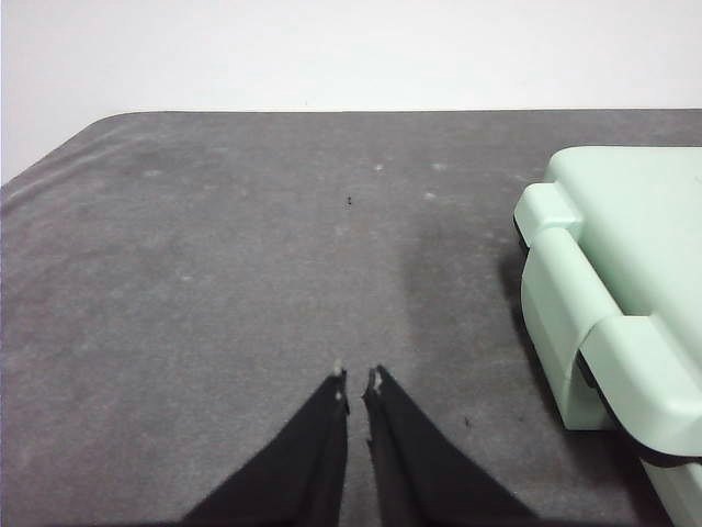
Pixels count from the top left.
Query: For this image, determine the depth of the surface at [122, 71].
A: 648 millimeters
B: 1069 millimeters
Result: A
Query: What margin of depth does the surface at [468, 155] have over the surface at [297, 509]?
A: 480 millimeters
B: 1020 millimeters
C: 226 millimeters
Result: A
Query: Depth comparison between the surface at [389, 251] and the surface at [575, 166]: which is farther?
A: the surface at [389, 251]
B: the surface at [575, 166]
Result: A
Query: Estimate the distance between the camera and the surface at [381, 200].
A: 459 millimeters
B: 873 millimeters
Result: A
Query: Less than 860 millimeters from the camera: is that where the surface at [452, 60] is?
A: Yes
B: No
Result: A
